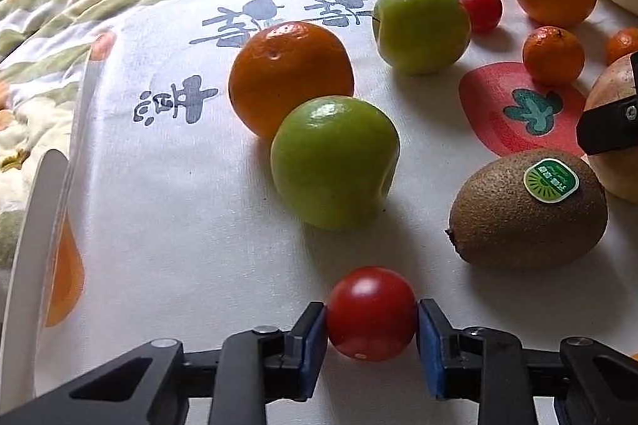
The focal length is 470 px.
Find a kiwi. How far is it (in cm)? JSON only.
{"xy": [500, 227], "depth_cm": 16.2}
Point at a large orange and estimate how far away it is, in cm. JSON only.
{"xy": [292, 63], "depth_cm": 19.9}
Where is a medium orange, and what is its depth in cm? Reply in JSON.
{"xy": [552, 52], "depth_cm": 23.4}
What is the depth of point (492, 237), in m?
0.164
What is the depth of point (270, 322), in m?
0.173
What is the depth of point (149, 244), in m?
0.197
